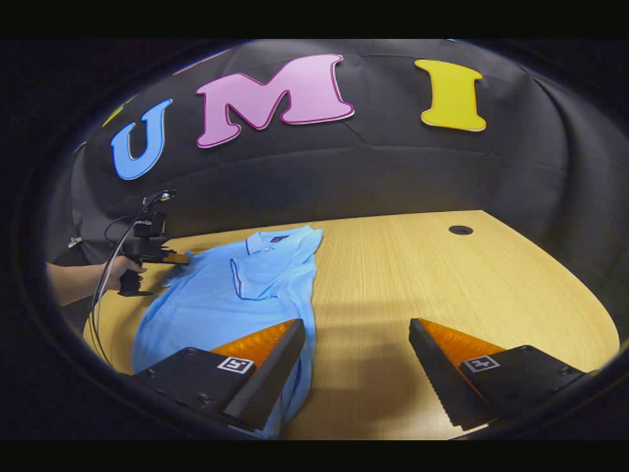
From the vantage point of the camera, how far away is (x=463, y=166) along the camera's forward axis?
41.6 centimetres

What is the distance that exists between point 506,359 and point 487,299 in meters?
0.192

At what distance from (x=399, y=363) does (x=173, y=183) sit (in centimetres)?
72.1

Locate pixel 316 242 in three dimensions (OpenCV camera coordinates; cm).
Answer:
(0.4, 1.4, 45.4)

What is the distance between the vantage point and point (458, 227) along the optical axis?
1.328 ft

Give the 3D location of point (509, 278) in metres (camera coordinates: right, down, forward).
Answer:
(0.275, 0.062, 0.208)

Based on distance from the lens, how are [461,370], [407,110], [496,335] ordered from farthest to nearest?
[407,110] → [496,335] → [461,370]

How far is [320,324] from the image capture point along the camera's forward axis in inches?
8.98

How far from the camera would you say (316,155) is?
462 mm

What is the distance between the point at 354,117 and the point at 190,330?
529 mm

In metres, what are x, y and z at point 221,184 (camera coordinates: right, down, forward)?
(-0.259, -0.163, 0.540)

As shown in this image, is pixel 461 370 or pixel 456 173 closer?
pixel 461 370

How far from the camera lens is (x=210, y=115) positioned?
0.392 meters

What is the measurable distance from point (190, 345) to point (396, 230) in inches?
18.13

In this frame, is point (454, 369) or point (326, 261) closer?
point (454, 369)

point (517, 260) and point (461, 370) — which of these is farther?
point (517, 260)

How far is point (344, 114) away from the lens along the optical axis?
38.4 centimetres

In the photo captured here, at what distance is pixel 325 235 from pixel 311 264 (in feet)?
0.427

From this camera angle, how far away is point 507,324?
142mm

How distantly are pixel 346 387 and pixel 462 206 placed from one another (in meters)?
0.572

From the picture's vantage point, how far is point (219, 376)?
6.1 cm

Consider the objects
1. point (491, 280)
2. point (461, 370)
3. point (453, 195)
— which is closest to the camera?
point (461, 370)

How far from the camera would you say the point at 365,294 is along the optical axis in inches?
10.53
